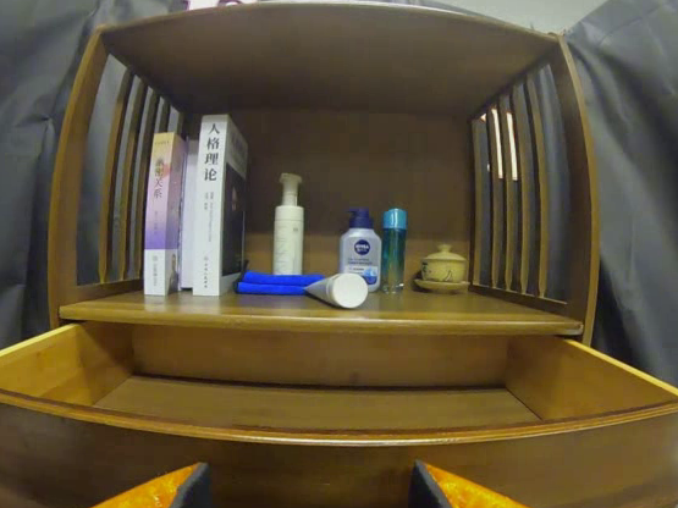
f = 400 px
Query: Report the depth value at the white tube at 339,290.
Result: Maybe 402 mm.
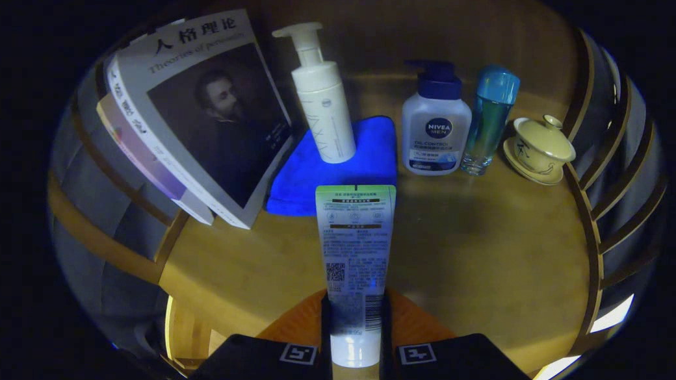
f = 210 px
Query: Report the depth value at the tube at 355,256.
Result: Maybe 101 mm.
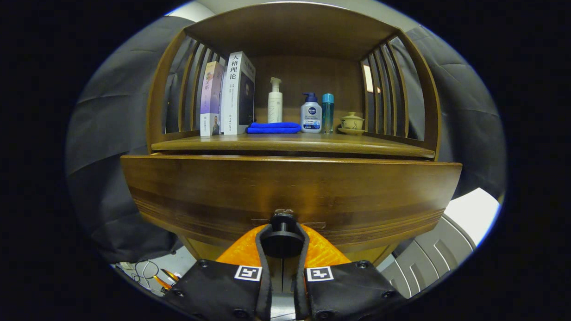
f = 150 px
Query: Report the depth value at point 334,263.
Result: Maybe 70 mm.
